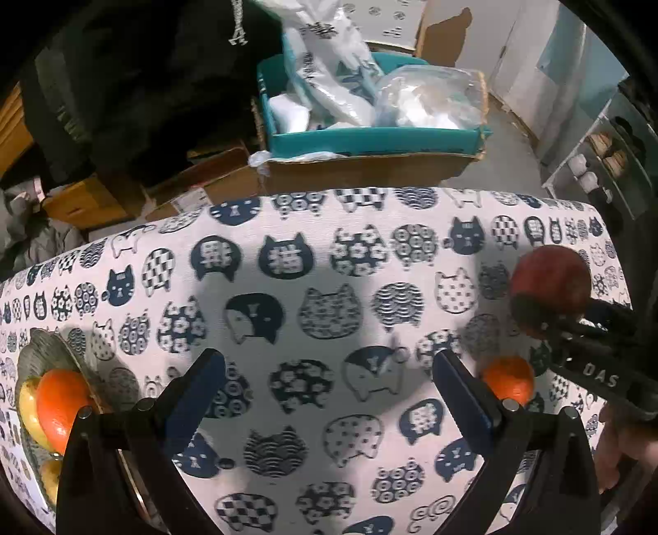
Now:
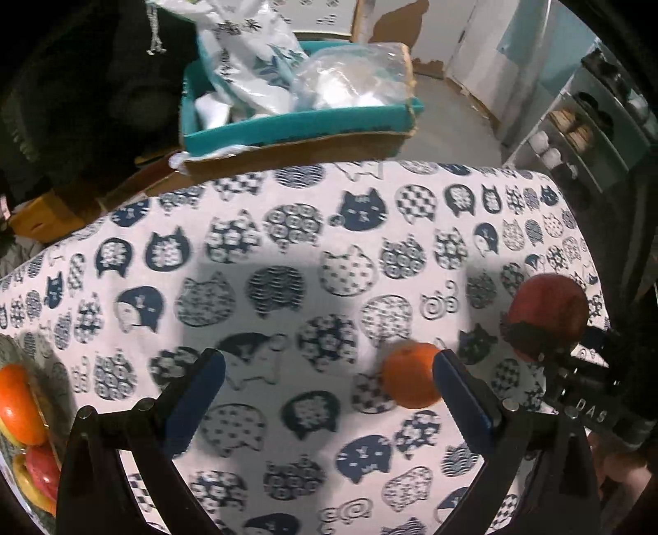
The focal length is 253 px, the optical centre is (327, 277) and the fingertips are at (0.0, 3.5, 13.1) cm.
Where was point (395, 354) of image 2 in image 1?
[487, 366]
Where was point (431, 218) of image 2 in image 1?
[515, 246]
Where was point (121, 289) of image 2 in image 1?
[230, 295]
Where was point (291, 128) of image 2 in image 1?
[377, 142]
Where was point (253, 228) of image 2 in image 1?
[381, 244]
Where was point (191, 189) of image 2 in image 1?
[312, 195]
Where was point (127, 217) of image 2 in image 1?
[231, 214]
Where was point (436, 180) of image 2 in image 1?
[518, 211]
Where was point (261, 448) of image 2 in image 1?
[375, 455]
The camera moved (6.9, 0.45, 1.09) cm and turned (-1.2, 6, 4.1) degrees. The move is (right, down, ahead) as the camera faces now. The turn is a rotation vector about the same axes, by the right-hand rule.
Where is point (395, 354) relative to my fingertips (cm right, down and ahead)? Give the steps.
Match in image 1: (487, 366)
Lens distortion: too large to triangulate
Depth by eye ≈ 14.9 cm
Right of the camera ≈ 4.3 cm
Down from the camera ≈ 4.8 cm
Offset = (right, down, depth) - fingertips = (4.3, 4.8, 14.9) - (0.0, 3.5, 13.1) = (4.3, 1.3, 1.8) cm
Between the fingers? maybe
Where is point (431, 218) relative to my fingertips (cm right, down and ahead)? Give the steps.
Match in image 1: (515, 246)
Lens distortion: too large to triangulate
Depth by eye ≈ 20.2 cm
Right of the camera ≈ 9.0 cm
Down from the camera ≈ -5.2 cm
Offset = (right, down, depth) - fingertips = (9.0, -5.2, 20.2) - (0.0, 3.5, 13.1) = (9.0, -8.7, 7.1) cm
Between the fingers? no
